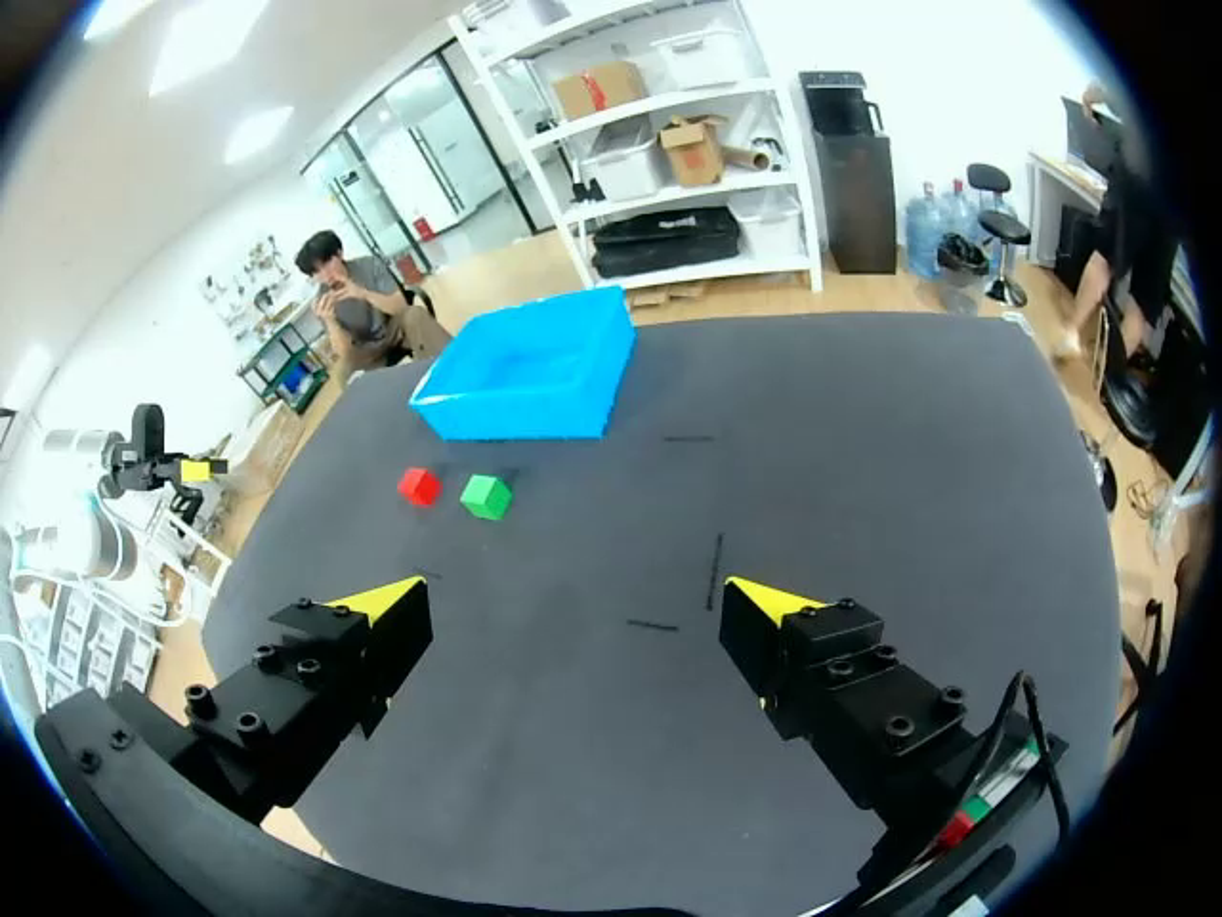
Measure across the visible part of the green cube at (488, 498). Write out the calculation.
Actual span ≈ 4.5 cm
Endpoints: (466, 485), (507, 509)
Span in the image = √((507 − 466)² + (509 − 485)²) = 48 px
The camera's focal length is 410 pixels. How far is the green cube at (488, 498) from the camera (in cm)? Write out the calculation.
Distance = focal length × actual span / span in the image = 410 × 4.5 / 48 = 38.4 cm
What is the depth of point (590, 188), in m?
1.587
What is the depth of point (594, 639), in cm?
26.2
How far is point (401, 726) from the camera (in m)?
0.253
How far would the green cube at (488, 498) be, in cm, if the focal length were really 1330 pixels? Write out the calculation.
Distance = focal length × actual span / span in the image = 1330 × 4.5 / 48 = 124.7 cm
